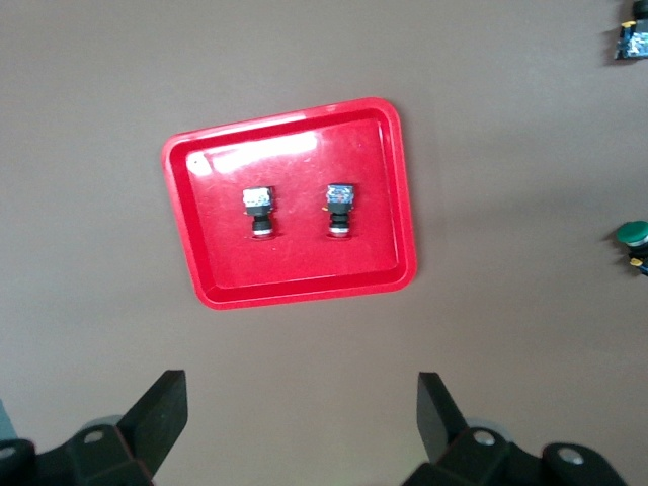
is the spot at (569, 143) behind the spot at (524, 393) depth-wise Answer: No
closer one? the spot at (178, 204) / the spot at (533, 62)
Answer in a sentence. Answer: The spot at (533, 62) is nearer.
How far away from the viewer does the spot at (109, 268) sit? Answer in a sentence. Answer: I'd estimate 636 mm.
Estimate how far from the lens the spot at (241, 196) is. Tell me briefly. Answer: 581 mm, roughly.
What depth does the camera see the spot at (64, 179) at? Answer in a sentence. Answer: It's about 604 mm away.
